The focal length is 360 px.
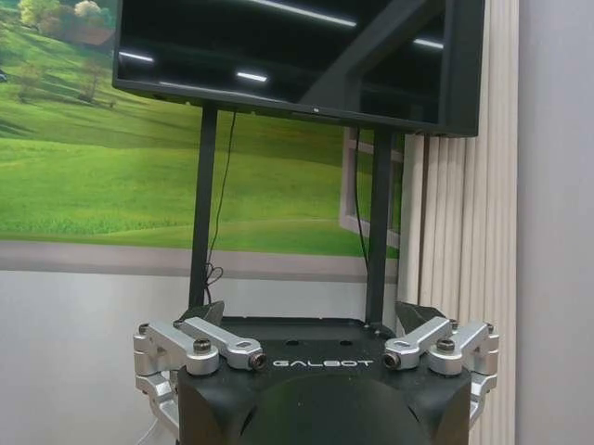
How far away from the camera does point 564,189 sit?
1021mm

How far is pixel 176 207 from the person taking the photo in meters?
1.089

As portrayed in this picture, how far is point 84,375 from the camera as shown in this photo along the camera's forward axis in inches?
40.77

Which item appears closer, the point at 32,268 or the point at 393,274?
the point at 32,268

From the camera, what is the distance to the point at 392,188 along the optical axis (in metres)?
1.212

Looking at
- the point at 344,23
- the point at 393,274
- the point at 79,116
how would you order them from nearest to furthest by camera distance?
the point at 344,23
the point at 79,116
the point at 393,274

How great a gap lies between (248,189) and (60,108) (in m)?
0.583

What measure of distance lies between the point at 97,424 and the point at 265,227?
75.1cm

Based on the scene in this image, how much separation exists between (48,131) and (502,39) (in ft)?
4.621

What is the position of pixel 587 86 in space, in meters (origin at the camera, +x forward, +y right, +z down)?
(0.976, 0.802, -0.378)

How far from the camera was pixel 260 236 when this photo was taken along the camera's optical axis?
113.3 centimetres

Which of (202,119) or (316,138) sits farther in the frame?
(316,138)

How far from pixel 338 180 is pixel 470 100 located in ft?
1.446

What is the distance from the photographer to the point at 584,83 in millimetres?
985

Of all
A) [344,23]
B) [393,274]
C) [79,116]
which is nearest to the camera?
[344,23]

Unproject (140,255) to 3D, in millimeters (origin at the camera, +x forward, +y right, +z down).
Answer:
(1068, -448, 88)

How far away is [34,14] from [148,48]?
490 mm

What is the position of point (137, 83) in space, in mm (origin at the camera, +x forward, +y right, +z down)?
(825, -354, -325)

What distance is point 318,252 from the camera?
1.167m

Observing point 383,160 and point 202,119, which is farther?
point 383,160

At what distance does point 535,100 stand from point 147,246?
1279mm

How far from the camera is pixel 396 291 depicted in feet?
3.941

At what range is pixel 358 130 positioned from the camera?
1.198 meters
